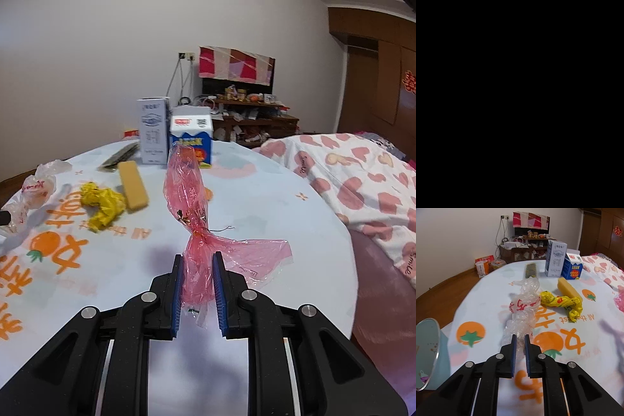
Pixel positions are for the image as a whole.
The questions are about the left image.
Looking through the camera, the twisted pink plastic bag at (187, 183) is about 14 cm away.
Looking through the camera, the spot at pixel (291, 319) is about 7 cm away.
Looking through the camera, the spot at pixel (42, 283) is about 15 cm away.
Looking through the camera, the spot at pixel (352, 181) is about 56 cm away.
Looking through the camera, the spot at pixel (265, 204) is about 27 cm away.
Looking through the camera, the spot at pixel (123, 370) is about 4 cm away.
